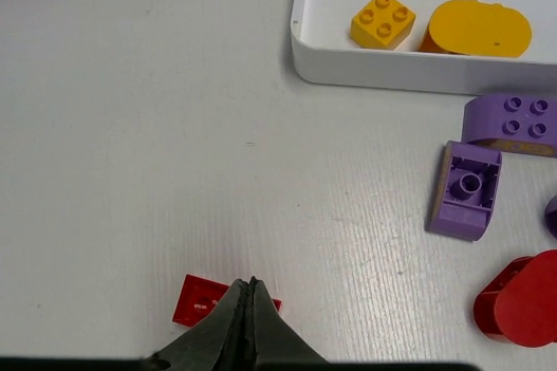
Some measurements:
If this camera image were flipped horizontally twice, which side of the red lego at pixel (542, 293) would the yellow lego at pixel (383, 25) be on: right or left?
left
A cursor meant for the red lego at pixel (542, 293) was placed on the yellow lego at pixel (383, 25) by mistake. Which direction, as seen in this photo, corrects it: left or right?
right
